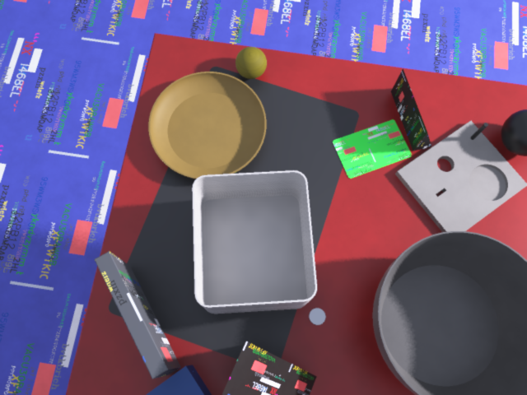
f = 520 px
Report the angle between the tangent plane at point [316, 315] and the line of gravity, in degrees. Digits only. 90
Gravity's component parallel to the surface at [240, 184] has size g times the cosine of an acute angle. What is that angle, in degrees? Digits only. 0
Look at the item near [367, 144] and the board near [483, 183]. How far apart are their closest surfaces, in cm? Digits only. 0.7
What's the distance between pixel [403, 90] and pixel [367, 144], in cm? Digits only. 7.8
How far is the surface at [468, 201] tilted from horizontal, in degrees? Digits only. 0
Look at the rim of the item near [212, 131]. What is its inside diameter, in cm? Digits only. 14.0
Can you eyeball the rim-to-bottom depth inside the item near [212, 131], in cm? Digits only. 1.7
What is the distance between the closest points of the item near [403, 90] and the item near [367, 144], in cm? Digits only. 0.4
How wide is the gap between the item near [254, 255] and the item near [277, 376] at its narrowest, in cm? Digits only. 3.5
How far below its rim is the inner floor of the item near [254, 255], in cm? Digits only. 8.3
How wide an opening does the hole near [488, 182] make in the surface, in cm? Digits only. 4.7
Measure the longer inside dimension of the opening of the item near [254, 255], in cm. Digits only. 13.4
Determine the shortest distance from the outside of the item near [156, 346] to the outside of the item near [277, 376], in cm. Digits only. 5.6
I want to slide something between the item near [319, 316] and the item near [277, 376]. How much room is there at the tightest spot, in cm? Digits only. 5.0
